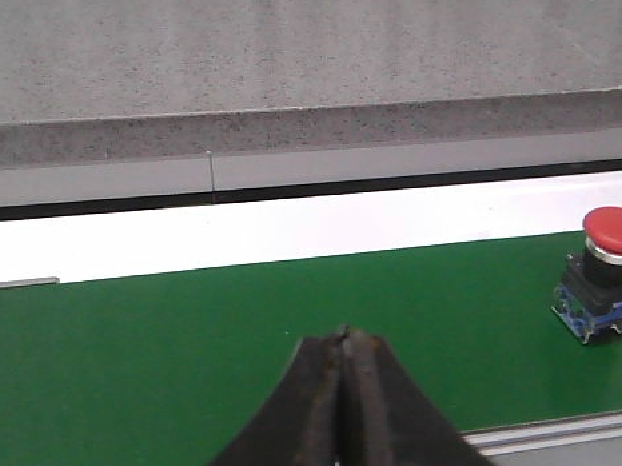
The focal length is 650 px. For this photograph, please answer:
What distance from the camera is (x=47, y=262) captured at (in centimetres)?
54.2

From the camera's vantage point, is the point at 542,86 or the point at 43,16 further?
the point at 43,16

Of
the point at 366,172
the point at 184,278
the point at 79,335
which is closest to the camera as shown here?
the point at 79,335

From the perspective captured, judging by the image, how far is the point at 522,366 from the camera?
1.197ft

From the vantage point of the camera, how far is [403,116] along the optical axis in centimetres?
57.0

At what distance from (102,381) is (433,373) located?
0.18 meters

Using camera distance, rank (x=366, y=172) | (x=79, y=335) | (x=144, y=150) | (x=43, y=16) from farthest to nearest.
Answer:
(x=43, y=16), (x=366, y=172), (x=144, y=150), (x=79, y=335)

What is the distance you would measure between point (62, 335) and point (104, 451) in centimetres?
8.8

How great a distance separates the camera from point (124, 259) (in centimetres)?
54.5

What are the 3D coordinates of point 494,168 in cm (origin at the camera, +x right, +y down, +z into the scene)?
(18.0, -6.3, 63.6)

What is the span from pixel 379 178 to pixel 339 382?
527mm

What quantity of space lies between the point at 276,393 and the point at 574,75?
589mm

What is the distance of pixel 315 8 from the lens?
735mm

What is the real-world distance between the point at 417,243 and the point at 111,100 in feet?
0.93

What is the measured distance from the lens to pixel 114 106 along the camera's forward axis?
55.1cm

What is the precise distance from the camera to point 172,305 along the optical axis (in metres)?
0.41

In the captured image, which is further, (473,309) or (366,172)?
(366,172)

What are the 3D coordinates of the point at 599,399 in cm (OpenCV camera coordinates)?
(15.5, 8.9, 34.7)

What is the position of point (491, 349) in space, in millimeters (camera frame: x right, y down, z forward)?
(105, 67, 376)

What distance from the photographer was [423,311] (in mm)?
400

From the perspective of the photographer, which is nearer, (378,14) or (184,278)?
(184,278)

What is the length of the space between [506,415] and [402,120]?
30.4cm

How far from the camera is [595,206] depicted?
601mm
